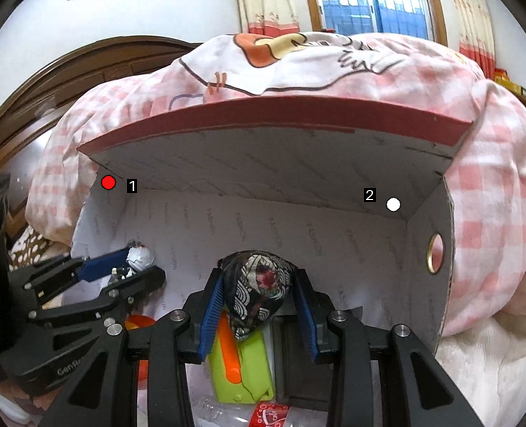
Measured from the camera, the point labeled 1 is 19.1 centimeters away.
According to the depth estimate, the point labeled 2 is 10.6 centimeters from the camera.
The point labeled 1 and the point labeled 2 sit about 25.8 centimeters from each other.
